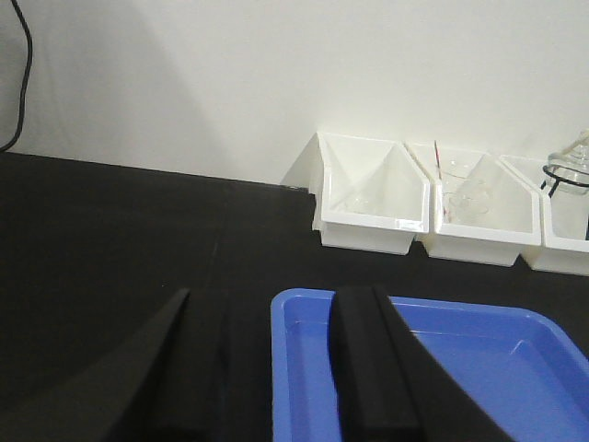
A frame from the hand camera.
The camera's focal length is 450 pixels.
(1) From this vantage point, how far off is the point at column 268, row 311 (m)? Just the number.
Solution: 0.532
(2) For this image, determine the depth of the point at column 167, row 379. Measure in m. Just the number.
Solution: 0.079
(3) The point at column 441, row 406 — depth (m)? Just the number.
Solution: 0.072
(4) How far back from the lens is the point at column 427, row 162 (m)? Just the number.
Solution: 0.760
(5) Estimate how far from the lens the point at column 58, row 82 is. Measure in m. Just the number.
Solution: 0.754
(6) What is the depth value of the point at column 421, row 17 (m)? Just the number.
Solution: 0.731
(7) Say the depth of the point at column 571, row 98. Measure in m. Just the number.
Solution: 0.798
